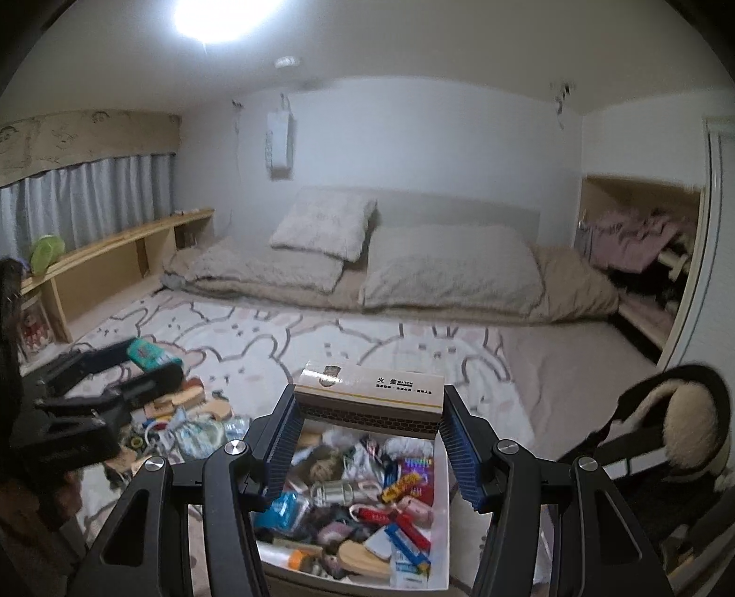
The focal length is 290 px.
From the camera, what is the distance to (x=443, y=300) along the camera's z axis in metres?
0.969

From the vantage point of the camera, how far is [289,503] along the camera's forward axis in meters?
0.316

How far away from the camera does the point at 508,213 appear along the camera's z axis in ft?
4.021

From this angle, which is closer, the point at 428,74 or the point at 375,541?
the point at 375,541

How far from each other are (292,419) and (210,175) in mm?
1700

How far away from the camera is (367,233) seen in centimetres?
131.0

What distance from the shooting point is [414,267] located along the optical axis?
1011 mm

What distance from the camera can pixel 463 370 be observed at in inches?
27.52

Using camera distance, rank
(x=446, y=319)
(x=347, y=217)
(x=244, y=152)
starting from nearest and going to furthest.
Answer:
(x=446, y=319)
(x=347, y=217)
(x=244, y=152)

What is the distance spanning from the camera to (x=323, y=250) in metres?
1.143

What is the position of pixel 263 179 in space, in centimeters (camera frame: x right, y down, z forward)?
(-53.1, -61.9, 133.7)

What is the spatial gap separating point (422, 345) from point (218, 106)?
1.610 metres

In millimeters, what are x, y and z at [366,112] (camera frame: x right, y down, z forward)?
(-9, -868, 1147)

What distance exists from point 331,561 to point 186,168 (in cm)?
188.0

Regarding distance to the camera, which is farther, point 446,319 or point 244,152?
point 244,152

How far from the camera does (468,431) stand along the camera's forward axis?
8.1cm

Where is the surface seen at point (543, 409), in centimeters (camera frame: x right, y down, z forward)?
(40.1, 24.6, 53.5)

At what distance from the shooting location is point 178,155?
1324 millimetres

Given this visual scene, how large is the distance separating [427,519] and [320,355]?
1.705 feet

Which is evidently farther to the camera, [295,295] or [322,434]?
[295,295]

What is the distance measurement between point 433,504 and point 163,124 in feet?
6.529

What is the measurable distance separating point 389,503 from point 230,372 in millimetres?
517

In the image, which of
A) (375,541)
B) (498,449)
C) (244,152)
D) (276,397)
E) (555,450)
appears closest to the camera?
(498,449)
